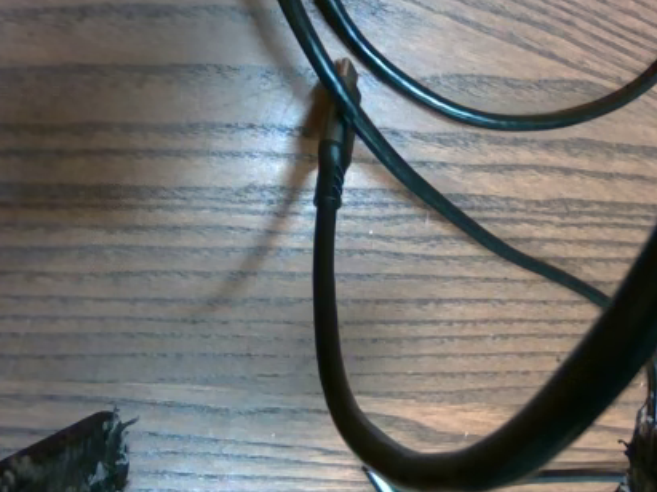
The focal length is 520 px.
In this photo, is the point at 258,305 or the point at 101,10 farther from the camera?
the point at 258,305

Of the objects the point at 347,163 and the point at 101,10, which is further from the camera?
the point at 347,163

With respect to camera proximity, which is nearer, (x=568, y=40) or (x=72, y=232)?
(x=72, y=232)

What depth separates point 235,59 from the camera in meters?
0.14

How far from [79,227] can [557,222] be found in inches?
5.83

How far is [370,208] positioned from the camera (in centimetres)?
15.8

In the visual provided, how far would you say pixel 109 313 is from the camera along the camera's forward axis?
0.479 ft

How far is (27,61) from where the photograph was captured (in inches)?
5.15

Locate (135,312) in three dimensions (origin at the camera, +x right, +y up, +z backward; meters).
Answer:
(-0.052, -0.018, -0.148)

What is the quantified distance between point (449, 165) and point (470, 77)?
2.7cm

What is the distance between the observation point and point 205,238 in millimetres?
148

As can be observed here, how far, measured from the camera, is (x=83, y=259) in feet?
0.47

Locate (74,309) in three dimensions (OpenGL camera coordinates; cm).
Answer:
(-6.6, -1.7, -14.4)

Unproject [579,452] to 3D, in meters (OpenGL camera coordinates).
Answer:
(0.103, -0.085, -0.201)

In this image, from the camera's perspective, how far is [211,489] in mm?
163

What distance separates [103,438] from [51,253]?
6.6 centimetres

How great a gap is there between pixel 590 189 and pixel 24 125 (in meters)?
0.17

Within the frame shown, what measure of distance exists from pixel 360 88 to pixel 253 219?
0.05 meters

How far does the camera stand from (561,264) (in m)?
0.18

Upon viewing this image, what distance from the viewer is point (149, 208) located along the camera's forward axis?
143 millimetres

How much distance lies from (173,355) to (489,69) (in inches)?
5.03
